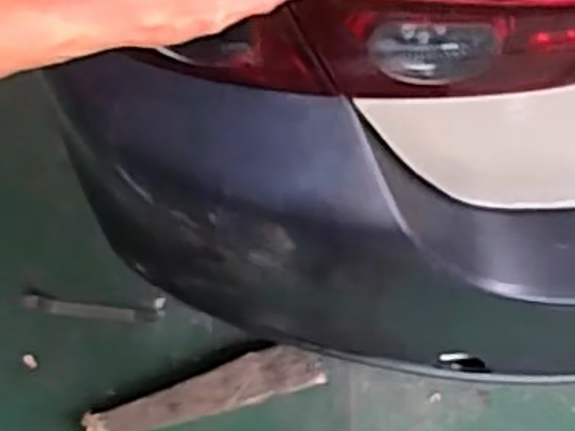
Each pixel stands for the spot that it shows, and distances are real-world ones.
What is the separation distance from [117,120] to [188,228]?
5.14 inches

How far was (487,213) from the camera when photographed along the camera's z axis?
733mm

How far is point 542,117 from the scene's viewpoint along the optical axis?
0.621 m

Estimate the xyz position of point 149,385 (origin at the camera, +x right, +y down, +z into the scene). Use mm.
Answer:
(-215, 265, 1393)

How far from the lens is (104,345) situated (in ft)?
4.715

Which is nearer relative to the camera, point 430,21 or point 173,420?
point 430,21

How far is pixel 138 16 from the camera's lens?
0.472 m

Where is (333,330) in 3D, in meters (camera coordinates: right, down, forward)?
(0.048, 0.118, 0.917)

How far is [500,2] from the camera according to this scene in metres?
0.527

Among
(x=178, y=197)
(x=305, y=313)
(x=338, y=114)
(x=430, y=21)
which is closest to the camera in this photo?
(x=430, y=21)

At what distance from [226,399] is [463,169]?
0.792 metres

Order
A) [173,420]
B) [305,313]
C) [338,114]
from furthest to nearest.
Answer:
[173,420] → [305,313] → [338,114]

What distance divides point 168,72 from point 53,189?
0.949 metres

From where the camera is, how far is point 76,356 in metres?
1.435

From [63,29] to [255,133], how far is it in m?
0.208

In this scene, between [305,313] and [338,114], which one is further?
[305,313]

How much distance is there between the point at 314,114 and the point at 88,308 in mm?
938

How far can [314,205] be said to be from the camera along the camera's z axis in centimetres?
66.6

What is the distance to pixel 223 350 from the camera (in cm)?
140.8

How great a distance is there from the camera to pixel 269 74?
625mm

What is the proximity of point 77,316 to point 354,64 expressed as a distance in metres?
0.992

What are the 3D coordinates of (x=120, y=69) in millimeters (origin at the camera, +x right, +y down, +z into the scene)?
(-121, -106, 646)

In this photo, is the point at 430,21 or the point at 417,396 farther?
the point at 417,396
